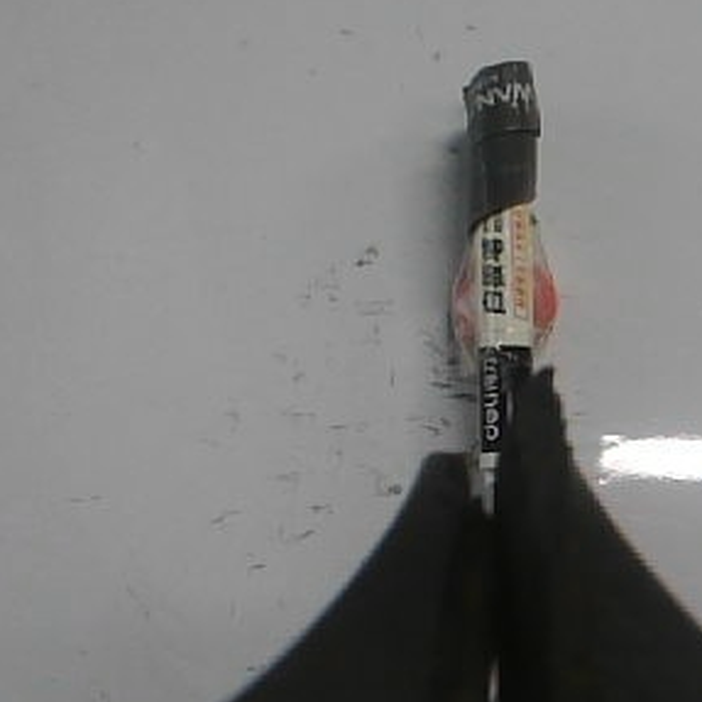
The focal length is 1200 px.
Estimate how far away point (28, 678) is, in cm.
32.7
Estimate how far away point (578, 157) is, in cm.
35.7
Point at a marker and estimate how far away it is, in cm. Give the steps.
Position in the image: (505, 292)
Edges: (456, 286), (554, 286)
Size in pixels = 554 - 456 = 98 px
Actual size ≈ 2.7 cm
Depth = focal length * actual size / size in pixels = 1200 * 2.7 / 98 = 33.1 cm
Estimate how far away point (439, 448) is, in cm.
33.9
